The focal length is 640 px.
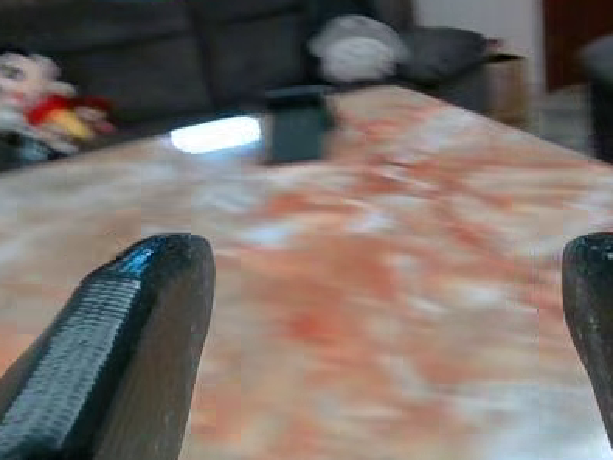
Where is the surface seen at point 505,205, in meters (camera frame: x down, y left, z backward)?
(-0.018, -0.146, -0.454)

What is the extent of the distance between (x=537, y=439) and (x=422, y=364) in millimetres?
70

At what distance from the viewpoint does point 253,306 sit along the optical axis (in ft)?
1.27

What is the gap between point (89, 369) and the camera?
6.3cm

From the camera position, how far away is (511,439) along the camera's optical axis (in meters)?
0.25

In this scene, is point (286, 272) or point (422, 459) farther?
point (286, 272)

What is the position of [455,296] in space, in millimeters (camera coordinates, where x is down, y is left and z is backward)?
(38, -85, -357)

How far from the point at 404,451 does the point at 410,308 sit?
0.350ft

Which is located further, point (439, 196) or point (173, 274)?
point (439, 196)

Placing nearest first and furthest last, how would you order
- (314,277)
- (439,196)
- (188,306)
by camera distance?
1. (188,306)
2. (314,277)
3. (439,196)

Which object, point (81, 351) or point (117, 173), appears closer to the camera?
point (81, 351)

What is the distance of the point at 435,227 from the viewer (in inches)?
17.34

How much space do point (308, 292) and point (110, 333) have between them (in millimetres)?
326

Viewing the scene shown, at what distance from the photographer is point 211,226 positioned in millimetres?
514

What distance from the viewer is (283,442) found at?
0.914 feet

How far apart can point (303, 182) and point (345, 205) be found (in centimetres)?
8.0

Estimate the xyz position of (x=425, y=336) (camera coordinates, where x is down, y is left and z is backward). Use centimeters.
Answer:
(5.6, -6.3, -32.9)

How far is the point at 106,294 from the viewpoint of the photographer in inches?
2.92

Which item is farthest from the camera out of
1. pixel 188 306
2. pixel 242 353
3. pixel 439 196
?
pixel 439 196

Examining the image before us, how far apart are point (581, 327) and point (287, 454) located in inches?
7.89

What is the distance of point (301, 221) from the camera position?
1.614ft

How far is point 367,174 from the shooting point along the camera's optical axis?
0.56 metres

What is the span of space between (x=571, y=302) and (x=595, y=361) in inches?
0.46
